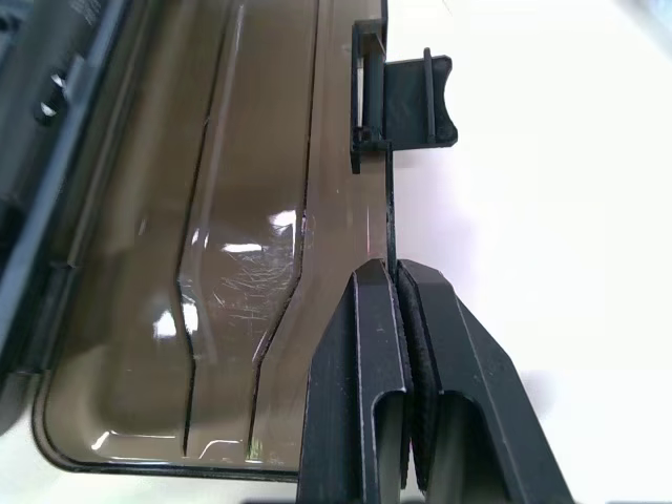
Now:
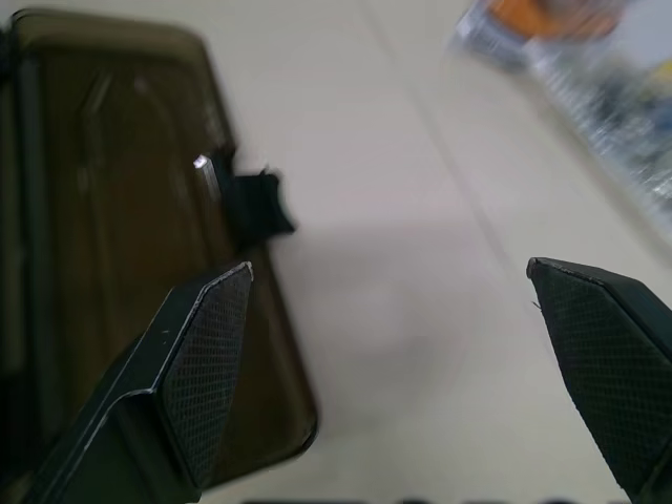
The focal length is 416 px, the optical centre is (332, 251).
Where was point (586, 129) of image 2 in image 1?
out of view
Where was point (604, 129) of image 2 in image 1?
out of view
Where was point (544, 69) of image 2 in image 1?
out of view
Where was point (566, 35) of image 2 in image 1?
out of view
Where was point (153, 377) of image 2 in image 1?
on the gripper
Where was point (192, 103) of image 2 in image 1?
out of view
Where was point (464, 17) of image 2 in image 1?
out of view
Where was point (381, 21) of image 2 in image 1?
out of view
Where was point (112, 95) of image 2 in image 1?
out of view
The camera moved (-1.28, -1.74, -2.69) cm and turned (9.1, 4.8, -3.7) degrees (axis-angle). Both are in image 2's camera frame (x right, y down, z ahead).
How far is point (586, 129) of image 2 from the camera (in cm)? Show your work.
Same point in image 1: out of view, so can't triangulate
Estimated depth ≈ 32.6 cm
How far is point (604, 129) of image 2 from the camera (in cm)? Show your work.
Same point in image 1: out of view, so can't triangulate
Estimated depth ≈ 32.2 cm
